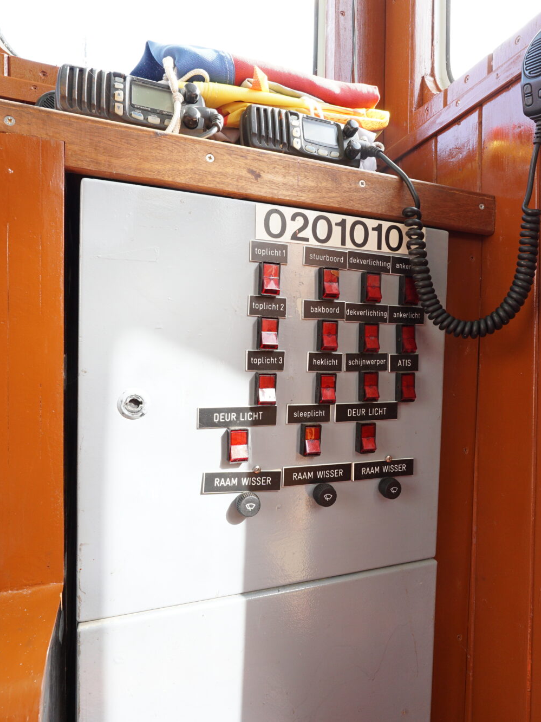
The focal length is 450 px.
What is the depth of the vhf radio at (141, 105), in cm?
54.2
